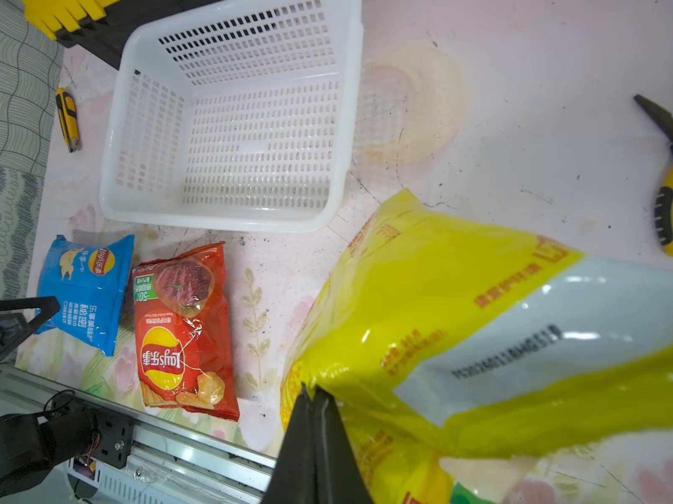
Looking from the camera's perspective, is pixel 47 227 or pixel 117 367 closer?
pixel 117 367

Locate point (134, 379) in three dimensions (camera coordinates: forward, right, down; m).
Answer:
(0.443, -0.336, 0.197)

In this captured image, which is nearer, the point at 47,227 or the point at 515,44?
the point at 515,44

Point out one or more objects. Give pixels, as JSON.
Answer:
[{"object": "basket", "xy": [216, 220]}]

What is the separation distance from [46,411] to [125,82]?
53.9 cm

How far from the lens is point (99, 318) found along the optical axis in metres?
0.40

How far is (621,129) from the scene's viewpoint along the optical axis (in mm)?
309

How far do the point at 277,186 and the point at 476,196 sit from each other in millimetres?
255

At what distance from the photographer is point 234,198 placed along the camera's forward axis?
16.64 inches

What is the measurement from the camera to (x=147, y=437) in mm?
424

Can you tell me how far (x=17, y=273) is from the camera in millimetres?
561

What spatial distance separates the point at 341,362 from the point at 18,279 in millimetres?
853

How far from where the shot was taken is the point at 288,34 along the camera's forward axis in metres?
0.35

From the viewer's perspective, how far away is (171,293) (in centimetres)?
35.2

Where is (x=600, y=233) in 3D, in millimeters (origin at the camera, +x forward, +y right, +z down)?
(304, 258, -18)

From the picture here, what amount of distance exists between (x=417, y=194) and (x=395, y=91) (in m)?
0.13

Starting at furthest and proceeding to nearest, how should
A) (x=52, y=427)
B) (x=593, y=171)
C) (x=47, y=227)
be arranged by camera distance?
1. (x=47, y=227)
2. (x=52, y=427)
3. (x=593, y=171)

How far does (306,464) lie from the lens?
0.221ft
